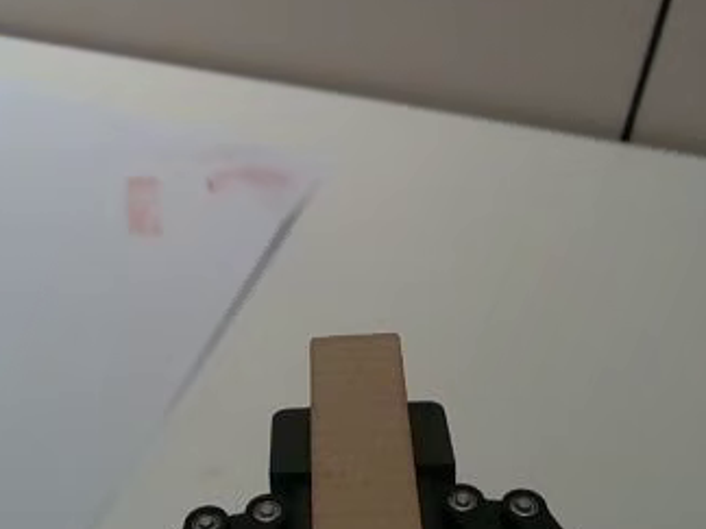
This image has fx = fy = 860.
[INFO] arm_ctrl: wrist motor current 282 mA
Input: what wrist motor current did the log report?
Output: The log reported a wrist motor current of 282 mA.
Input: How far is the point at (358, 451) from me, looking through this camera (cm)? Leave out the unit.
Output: 15.5
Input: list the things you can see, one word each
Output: Gripper, block, sheet, table, marks.
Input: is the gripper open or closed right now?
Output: It's closed on a tan block, with the jaws held apart by the block's width.
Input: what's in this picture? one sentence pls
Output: A black gripper holds a tan, wood-like block over a pale surface with a white sheet that has faint reddish marks on it.
